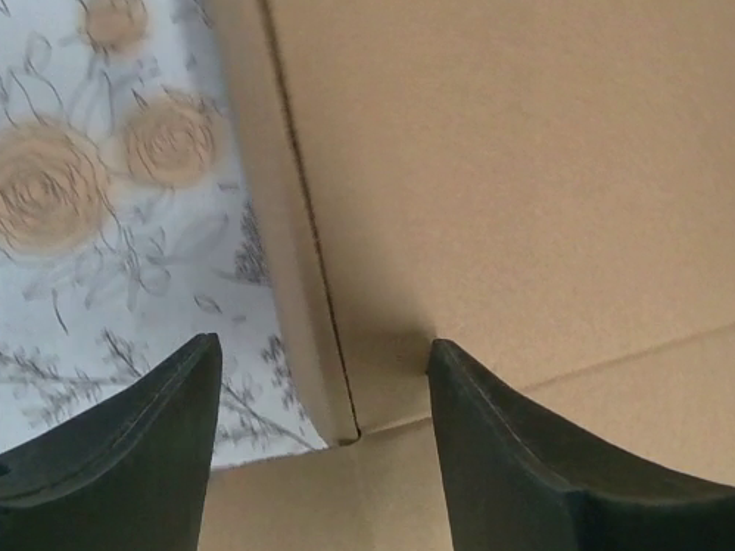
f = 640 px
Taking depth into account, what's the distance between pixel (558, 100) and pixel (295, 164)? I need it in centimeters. 7.0 cm
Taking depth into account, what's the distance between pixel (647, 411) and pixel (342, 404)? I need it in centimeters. 8.6 cm
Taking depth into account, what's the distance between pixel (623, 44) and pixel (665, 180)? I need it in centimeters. 3.8 cm
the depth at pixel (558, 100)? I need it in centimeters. Estimated at 16.4 cm.
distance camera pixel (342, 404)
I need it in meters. Roughly 0.155 m from the viewpoint.
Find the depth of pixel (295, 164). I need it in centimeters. Looks like 15.5 cm.
